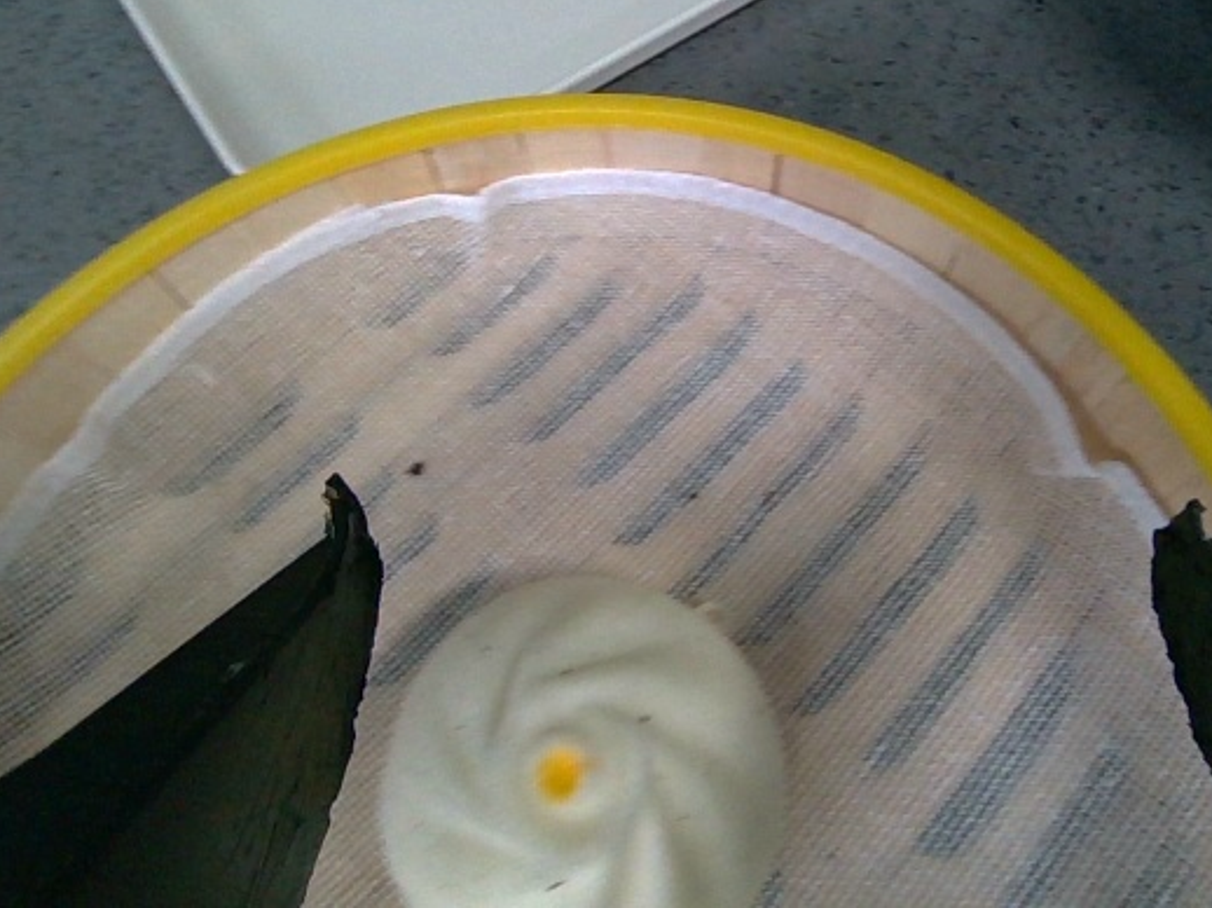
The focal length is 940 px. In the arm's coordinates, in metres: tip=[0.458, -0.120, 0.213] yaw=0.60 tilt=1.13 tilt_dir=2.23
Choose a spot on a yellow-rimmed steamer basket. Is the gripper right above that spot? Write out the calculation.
Yellow-rimmed steamer basket: pixel (637, 340)
Where the gripper would land: (759, 669)
Error right in the image ≈ -0.022 m
Error up in the image ≈ 0.069 m
Image right, in the arm's axes = (cos(yaw), sin(yaw)) = (cos(0.60), sin(0.60)) = (0.825, 0.565)
Image up, in the arm's axes = (-sin(yaw), cos(yaw)) = (-0.565, 0.825)
Move = error right * image right + error up * image up = -0.022 * (0.825, 0.565) + 0.069 * (-0.565, 0.825) = (-0.057, 0.044) m
New position = tip + move = (0.458, -0.120) + (-0.057, 0.044) = (0.401, -0.076) m
Distance to move = sqrt((-0.057)^2 + 0.044^2) = 0.072 m
Lined up (within 0.02 m)? 0.072 >= 0.02, so no
